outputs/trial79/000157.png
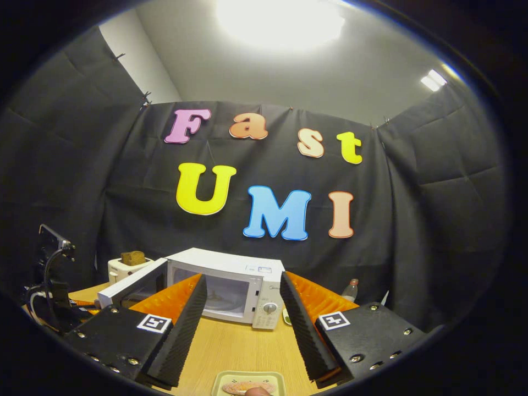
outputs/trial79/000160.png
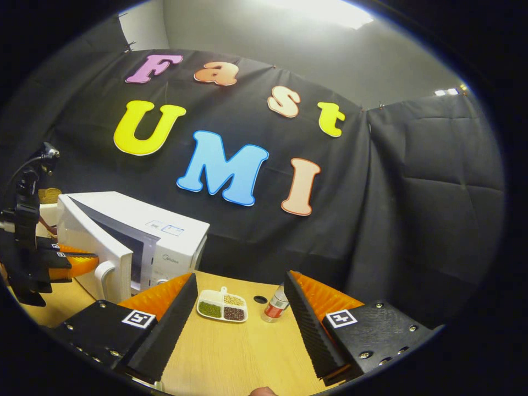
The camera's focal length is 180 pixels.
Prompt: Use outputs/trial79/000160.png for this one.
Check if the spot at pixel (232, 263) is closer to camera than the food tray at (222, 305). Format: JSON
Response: {"value": false}

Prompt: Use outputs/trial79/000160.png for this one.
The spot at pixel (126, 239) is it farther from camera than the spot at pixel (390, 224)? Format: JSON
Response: {"value": false}

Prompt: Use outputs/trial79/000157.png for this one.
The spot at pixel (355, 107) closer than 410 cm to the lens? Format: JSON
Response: {"value": true}

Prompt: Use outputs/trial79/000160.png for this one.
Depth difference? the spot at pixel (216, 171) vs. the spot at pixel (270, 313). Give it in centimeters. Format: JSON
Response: {"value_cm": 29.4}

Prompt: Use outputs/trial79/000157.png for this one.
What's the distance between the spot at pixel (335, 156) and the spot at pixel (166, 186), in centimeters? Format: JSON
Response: {"value_cm": 101.0}

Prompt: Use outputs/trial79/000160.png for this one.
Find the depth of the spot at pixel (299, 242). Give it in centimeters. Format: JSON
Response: {"value_cm": 79.1}

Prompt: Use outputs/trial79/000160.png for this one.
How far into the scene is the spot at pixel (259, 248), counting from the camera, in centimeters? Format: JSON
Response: {"value_cm": 74.7}

